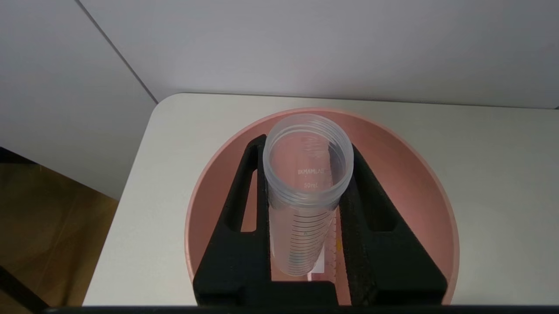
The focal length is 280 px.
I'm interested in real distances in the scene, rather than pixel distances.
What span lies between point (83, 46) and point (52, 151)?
1.238ft

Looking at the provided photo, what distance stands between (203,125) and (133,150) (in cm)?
25.6

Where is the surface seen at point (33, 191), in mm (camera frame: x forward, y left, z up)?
(1161, 1011, -152)

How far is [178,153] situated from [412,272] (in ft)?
0.812

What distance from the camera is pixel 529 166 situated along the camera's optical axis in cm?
23.6

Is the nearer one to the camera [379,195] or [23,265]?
[379,195]

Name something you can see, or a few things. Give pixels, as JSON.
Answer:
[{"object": "empty clear graduated test tube", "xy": [308, 192]}]

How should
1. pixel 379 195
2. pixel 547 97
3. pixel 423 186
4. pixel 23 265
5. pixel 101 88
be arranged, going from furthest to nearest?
pixel 23 265 > pixel 101 88 > pixel 547 97 > pixel 423 186 > pixel 379 195

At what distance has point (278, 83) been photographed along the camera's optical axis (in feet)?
0.897

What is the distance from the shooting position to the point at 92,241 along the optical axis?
3.407 ft

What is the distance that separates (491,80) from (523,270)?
0.494ft

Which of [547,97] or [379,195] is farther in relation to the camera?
[547,97]

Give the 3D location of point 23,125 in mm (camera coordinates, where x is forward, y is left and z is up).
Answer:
(420, 381, 44)

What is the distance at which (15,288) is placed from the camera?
2.470ft

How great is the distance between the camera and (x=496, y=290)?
0.201m

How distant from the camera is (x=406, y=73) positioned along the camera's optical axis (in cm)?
24.1

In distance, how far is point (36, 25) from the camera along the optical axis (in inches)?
9.17

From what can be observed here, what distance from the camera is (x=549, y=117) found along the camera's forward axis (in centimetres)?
25.3
